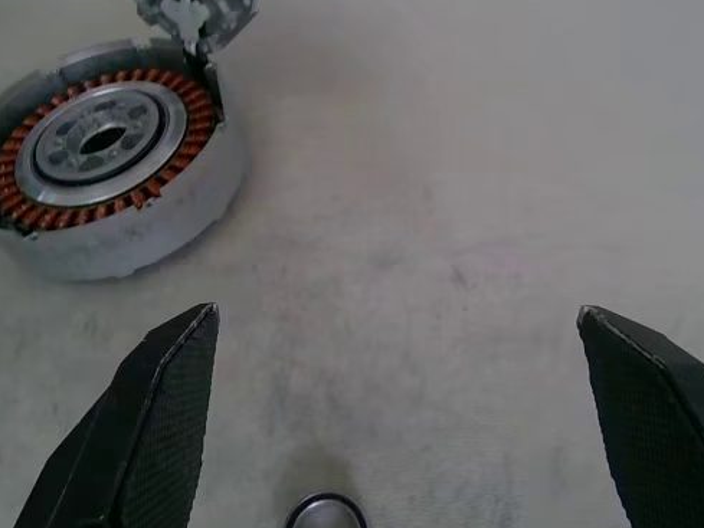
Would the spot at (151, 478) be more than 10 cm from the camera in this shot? No
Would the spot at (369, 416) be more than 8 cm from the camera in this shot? Yes
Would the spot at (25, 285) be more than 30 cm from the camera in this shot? No
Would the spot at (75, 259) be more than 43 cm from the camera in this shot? No
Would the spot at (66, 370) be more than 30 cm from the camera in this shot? No
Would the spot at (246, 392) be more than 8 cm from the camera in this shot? Yes
